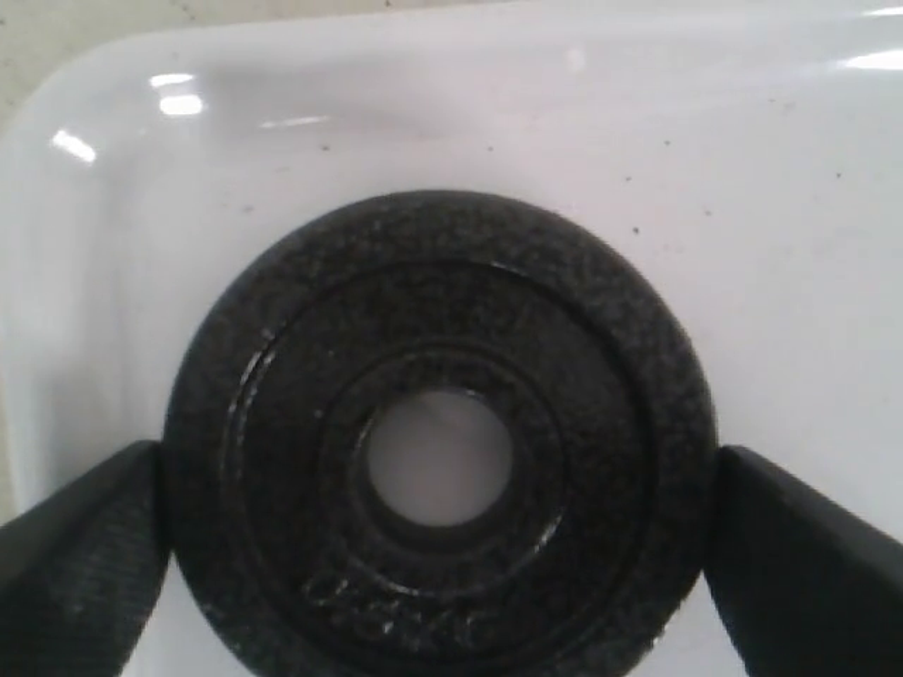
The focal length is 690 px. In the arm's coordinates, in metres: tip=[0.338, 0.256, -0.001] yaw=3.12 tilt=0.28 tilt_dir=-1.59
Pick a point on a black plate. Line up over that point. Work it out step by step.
Black plate: at (563, 354)
Spot straight below the gripper: (446, 493)
Offset right in the image ≈ 0.018 m
Offset up in the image ≈ 0.025 m
Image right, in the arm's axes = (cos(yaw), sin(yaw)) = (cos(3.12), sin(3.12)) = (-1.000, 0.022)
Image up, in the arm's axes = (-sin(yaw), cos(yaw)) = (-0.022, -1.000)
Move = offset right × image right + offset up × image up = 0.018 × (-1.000, 0.022) + 0.025 × (-0.022, -1.000) = (-0.019, -0.025) m
Goal = tip + move = (0.338, 0.256) + (-0.019, -0.025) = (0.319, 0.231) m
Distance to move = √((-0.019)² + (-0.025)²) = 0.031 m
Lined up to begin with (within 0.02 m)? 0.031 ≥ 0.02, so no
